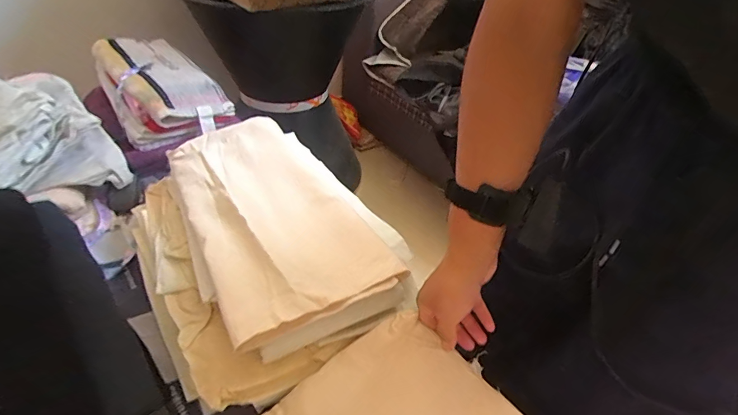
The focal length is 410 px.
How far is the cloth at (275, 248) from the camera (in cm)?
57.5
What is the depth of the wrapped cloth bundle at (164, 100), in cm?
86.8
